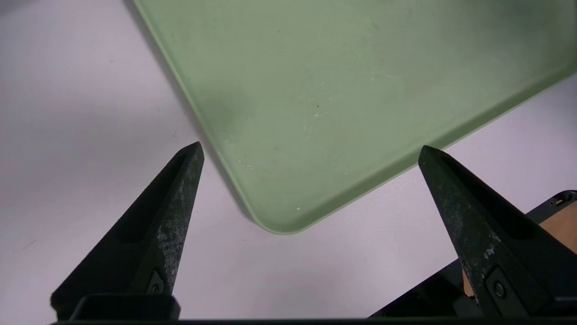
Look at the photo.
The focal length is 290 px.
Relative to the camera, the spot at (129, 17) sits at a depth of 192 millimetres.
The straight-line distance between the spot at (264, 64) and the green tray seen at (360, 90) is 84 millimetres.
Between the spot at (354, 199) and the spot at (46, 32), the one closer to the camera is the spot at (46, 32).
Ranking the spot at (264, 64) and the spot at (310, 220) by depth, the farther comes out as the spot at (310, 220).
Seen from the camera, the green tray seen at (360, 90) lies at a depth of 246 millimetres.
